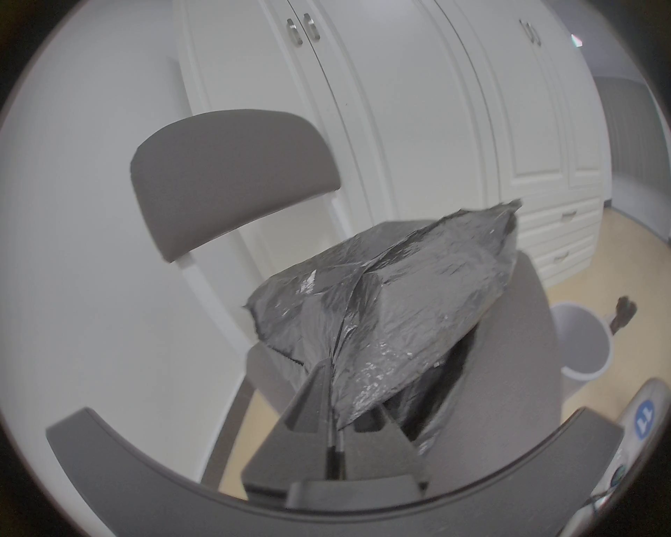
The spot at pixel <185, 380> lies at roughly 39.8 cm from the camera.
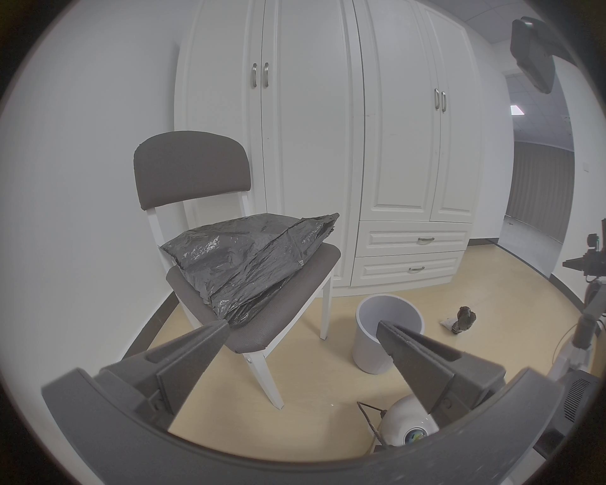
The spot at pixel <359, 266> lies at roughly 80.0 cm from the camera.
